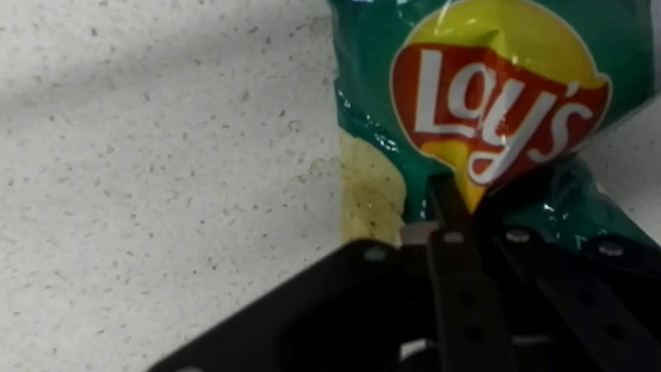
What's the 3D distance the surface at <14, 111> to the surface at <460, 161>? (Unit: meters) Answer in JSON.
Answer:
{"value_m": 0.163}
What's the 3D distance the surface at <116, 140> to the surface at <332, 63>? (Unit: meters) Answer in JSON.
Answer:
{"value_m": 0.089}
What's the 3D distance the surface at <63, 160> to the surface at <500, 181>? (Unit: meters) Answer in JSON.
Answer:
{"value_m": 0.166}
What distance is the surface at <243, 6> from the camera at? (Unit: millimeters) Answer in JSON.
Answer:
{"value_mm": 204}
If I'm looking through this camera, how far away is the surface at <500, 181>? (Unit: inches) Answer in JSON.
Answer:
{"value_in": 5.6}
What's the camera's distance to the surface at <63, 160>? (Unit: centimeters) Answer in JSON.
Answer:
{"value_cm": 22.1}
